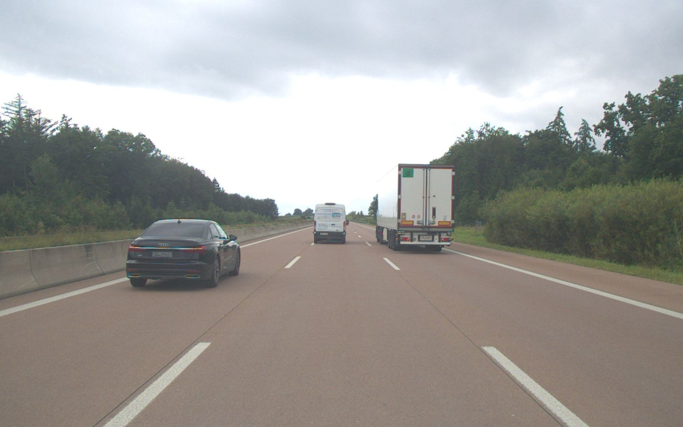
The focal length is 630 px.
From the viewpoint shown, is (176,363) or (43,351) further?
(43,351)

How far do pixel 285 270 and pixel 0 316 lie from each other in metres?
9.48

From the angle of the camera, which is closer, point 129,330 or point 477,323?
point 129,330

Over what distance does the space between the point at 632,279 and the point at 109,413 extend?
15.2m

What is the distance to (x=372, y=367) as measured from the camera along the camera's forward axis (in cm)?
662

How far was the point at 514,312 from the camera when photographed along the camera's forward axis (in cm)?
1055

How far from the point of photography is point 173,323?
9.26 metres

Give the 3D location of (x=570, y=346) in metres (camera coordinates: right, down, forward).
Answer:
(2.82, 1.56, 7.70)

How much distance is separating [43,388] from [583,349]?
231 inches

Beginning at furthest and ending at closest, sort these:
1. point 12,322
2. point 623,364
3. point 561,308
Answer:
point 561,308, point 12,322, point 623,364

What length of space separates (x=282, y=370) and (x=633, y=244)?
24872 millimetres

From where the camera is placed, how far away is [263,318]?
968 centimetres

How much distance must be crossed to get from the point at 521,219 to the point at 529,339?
35.8 meters

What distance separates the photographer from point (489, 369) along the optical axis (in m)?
6.53

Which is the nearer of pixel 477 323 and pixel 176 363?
pixel 176 363

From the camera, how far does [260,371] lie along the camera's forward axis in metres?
6.31

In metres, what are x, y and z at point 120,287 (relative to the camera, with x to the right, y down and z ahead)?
(-3.69, 1.19, 10.62)

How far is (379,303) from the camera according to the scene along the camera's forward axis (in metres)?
11.6

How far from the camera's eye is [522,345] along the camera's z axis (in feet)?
25.4

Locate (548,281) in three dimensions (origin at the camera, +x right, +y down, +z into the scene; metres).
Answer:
(5.27, 1.66, 15.88)

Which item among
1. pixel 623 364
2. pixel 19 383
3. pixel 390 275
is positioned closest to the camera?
pixel 19 383

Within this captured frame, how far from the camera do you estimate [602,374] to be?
6.36 meters

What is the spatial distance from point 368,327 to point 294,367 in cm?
259
